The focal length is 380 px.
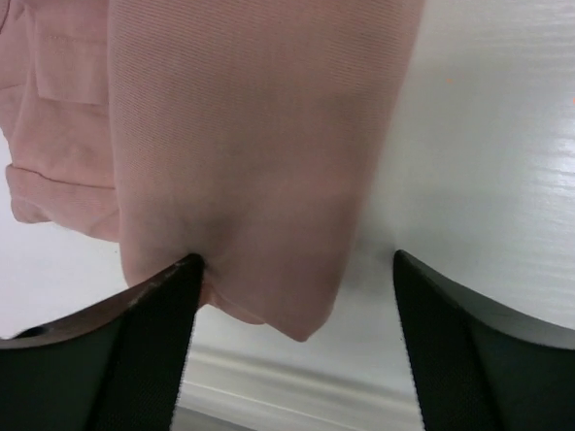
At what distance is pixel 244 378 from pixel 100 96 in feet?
0.548

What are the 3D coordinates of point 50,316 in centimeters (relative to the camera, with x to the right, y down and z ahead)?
(-18.2, 7.8, 29.6)

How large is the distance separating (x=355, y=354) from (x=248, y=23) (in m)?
0.148

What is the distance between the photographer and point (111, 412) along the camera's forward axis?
79 millimetres

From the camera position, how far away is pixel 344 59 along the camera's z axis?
10.5 centimetres

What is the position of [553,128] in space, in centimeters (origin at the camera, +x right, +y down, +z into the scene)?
(8.0, -2.6, 11.1)

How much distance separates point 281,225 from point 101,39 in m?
0.099

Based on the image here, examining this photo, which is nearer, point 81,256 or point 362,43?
point 362,43

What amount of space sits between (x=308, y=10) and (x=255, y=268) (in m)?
0.087

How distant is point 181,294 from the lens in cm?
12.2

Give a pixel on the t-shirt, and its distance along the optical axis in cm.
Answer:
(245,123), 11.7 cm

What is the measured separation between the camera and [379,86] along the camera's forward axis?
0.110m

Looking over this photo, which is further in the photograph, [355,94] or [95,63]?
[95,63]

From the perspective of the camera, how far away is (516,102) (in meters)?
0.113

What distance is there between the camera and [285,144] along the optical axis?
0.392 ft

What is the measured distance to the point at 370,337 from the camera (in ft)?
0.567

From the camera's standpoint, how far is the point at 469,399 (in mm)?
81

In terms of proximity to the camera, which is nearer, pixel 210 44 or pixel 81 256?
pixel 210 44
